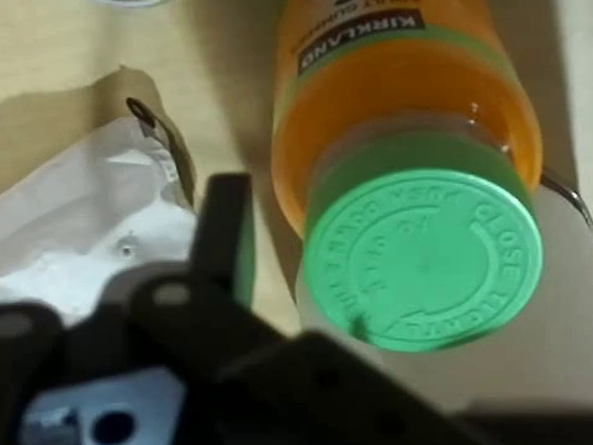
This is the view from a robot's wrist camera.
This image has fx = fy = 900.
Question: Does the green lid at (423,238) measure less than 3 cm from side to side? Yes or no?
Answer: No.

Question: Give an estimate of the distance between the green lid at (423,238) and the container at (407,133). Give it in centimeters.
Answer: 3.0 cm.

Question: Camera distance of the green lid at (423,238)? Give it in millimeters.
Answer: 256 mm.

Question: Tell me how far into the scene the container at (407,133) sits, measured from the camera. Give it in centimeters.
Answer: 26.1 cm.

